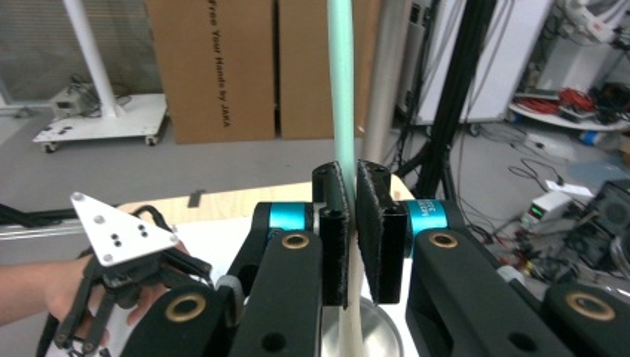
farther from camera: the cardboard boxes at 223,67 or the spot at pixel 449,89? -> cardboard boxes at 223,67
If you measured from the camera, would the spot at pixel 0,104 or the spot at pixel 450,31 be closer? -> spot at pixel 450,31
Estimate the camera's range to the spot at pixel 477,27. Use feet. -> 3.8
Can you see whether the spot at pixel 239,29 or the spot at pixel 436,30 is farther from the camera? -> spot at pixel 239,29
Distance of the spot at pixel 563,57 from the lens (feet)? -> 7.5
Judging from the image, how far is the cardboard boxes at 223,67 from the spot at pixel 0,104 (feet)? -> 6.0
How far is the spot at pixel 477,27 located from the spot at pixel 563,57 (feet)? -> 5.5
